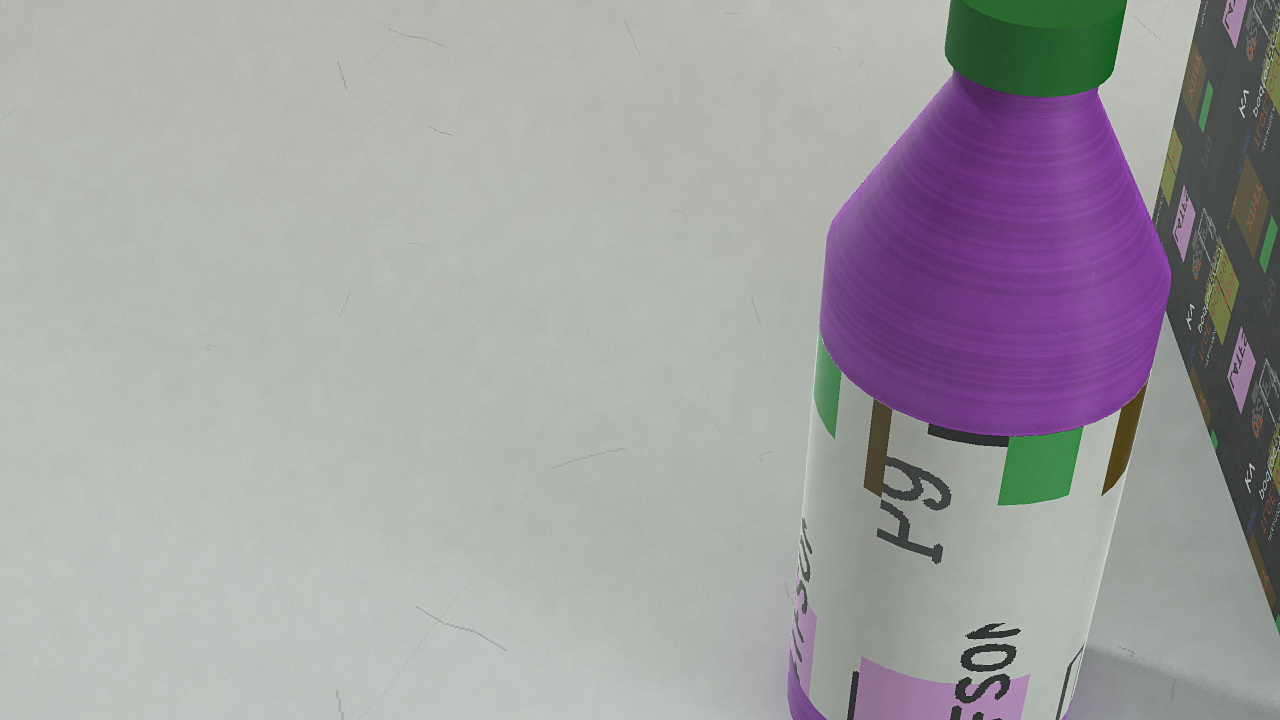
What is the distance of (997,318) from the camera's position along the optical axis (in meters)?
0.309

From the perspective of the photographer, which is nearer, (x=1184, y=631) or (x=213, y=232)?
(x=1184, y=631)

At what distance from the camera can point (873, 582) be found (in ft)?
1.164

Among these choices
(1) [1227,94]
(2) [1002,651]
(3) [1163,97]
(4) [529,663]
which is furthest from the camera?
(3) [1163,97]

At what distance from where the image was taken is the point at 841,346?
0.334 metres

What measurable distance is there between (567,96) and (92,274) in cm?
18.8

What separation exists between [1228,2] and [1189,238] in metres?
0.071

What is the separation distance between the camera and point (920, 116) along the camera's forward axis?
323 millimetres

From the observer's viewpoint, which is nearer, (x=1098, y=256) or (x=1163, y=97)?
(x=1098, y=256)

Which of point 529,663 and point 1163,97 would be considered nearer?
point 529,663

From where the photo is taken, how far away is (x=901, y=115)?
635 millimetres

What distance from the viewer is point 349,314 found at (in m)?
0.535

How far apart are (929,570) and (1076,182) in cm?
8.5

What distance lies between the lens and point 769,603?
1.439 ft

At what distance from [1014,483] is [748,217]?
0.264 metres

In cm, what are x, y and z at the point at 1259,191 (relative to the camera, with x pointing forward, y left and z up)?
(45.4, -16.2, 4.4)

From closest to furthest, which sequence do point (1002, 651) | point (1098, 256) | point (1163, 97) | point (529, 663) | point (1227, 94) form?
1. point (1098, 256)
2. point (1002, 651)
3. point (529, 663)
4. point (1227, 94)
5. point (1163, 97)

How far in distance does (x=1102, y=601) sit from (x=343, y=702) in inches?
7.53

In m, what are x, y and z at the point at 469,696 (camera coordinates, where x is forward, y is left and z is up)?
(0.414, 0.041, -0.080)

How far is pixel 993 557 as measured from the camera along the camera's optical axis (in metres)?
0.340

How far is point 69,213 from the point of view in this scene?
57.9 centimetres

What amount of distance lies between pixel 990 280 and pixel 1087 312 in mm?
19

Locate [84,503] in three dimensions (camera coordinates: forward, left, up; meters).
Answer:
(0.466, 0.150, -0.039)
